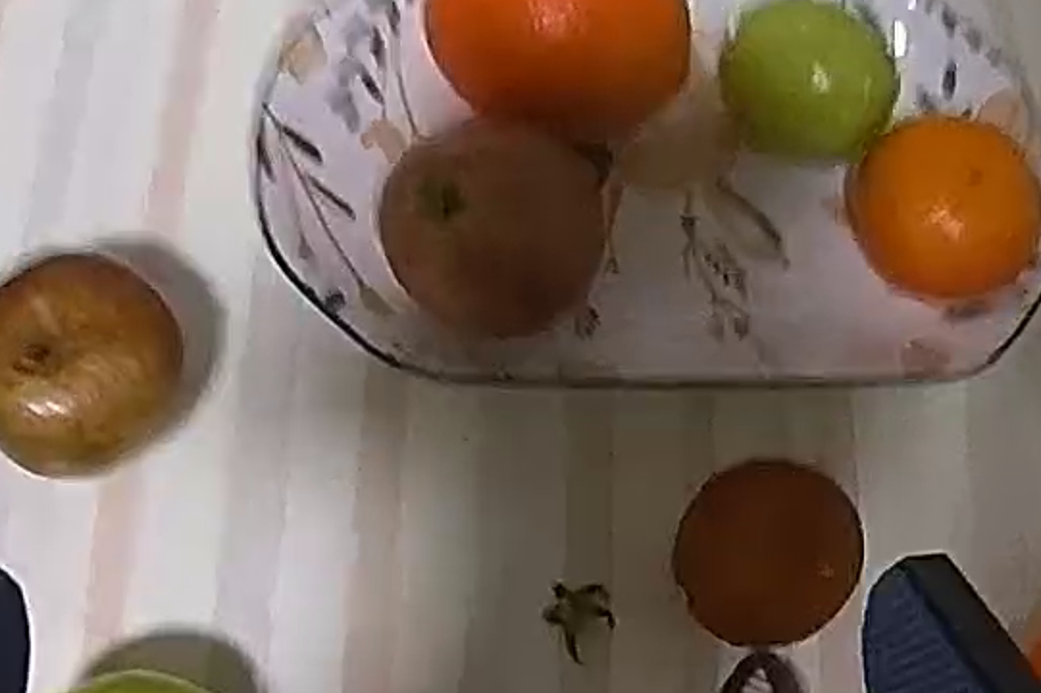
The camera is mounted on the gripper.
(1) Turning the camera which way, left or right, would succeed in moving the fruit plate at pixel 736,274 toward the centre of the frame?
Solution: right
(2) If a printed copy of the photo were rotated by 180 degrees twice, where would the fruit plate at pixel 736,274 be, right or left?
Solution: right
